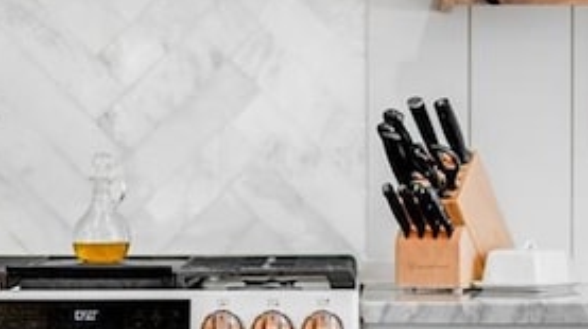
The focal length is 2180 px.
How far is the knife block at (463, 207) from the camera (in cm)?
350.2
